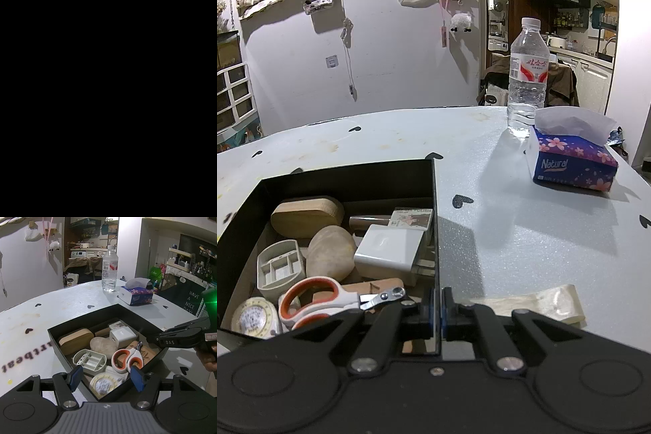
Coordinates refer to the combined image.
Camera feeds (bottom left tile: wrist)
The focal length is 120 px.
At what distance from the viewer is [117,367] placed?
0.216 m

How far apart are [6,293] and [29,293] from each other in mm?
231

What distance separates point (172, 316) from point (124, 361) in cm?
33.1

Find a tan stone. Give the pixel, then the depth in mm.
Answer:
(103,345), 256 mm

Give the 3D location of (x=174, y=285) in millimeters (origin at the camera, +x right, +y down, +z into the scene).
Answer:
(850, -540, 1419)

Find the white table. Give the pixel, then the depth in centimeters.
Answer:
[23, 320], 36.6 centimeters

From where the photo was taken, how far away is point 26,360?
9.40 inches

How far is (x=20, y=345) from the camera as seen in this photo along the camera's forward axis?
27.5 centimetres

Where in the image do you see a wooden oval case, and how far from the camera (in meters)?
[75,339], 0.255 meters

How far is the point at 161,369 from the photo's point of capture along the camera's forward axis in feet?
0.821

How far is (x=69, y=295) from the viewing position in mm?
524

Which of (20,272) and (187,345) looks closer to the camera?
(187,345)

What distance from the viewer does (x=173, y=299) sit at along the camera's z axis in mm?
1491

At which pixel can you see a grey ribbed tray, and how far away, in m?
(90, 361), 0.241 m

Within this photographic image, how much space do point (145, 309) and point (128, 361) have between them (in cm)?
29.9

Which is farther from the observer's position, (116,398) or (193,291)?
(193,291)

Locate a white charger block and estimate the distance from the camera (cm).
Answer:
[121, 336], 28.4 cm

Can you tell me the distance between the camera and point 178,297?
4.661ft

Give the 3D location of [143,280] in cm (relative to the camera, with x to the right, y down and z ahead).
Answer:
(14.6, -19.2, 49.2)

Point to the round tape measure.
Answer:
[105,384]

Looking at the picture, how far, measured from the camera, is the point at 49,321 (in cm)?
36.5

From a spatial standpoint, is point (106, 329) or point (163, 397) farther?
point (106, 329)

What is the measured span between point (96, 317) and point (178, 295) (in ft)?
4.910
